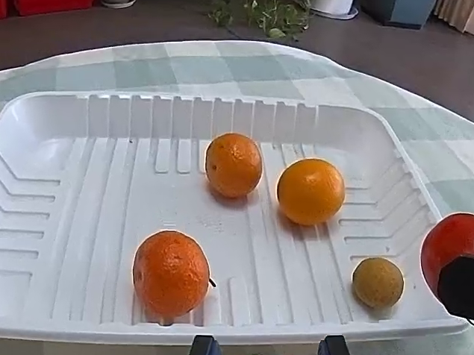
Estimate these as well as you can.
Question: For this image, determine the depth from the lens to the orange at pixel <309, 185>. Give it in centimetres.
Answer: 25.5cm

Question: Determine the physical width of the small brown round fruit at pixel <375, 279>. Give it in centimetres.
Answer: 2.7cm

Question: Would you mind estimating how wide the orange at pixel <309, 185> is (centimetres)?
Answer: 3.9cm

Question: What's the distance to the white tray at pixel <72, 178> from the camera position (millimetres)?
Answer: 276mm

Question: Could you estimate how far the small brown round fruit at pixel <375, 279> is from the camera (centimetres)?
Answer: 22.6cm

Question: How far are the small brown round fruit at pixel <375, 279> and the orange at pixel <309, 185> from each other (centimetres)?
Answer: 6.5cm

